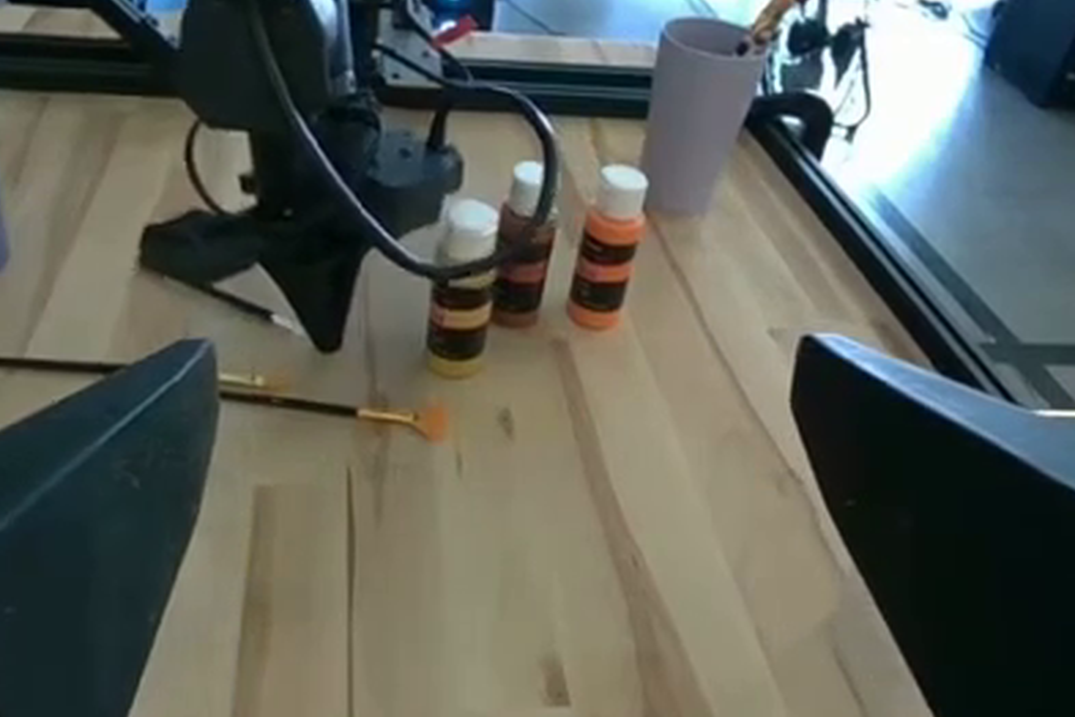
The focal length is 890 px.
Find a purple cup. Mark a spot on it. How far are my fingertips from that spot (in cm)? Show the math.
Where the fingertips would meet: pixel (530, 380), depth ≈ 10.9 cm
Purple cup: pixel (707, 77), depth ≈ 60.5 cm
Ahead = object depth - fingertip depth = 60.5 - 10.9 = 49.6 cm
Right of the fingertips ≈ 16.9 cm
Down from the fingertips ≈ -12.1 cm
Straight-line distance = sqrt(ahead^2 + right^2 + down^2) = sqrt(49.6^2 + 16.9^2 + (-12.1)^2) = 53.8 cm
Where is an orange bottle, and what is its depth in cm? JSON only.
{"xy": [616, 220], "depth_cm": 50.5}
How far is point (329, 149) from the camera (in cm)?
41.0
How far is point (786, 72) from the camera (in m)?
2.493
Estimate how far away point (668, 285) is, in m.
0.591
